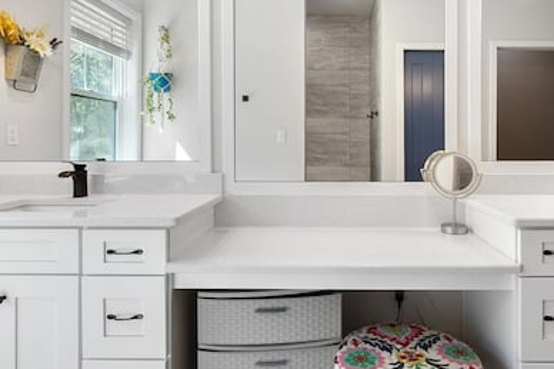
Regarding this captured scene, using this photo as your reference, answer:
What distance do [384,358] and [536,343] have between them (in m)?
0.47

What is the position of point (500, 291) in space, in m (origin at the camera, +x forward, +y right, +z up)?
(1.57, 0.73, -0.35)

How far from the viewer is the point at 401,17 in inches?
78.4

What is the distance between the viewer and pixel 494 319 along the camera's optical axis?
65.6 inches

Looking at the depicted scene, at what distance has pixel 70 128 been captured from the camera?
7.20 ft

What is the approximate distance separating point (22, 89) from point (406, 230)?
1740 mm

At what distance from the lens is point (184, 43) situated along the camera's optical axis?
213 cm

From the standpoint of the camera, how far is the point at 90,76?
218cm

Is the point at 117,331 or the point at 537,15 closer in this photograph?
the point at 117,331

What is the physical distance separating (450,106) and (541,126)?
0.39 m

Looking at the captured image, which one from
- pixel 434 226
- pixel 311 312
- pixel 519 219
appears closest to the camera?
pixel 519 219

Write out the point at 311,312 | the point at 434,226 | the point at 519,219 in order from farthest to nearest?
the point at 434,226
the point at 311,312
the point at 519,219

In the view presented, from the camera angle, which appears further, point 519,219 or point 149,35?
point 149,35

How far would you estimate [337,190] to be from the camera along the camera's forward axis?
207 centimetres

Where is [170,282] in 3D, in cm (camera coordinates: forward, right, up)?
(161, -33, -30)

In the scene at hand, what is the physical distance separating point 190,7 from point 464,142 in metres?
1.29

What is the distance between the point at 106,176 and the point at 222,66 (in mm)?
678

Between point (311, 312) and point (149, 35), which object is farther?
point (149, 35)

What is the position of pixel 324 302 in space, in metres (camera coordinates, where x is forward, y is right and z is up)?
(1.72, 0.17, -0.41)

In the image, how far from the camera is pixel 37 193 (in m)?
2.22

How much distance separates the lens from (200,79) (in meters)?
2.12

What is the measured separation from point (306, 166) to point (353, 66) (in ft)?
1.50

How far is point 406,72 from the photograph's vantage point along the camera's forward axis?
198cm
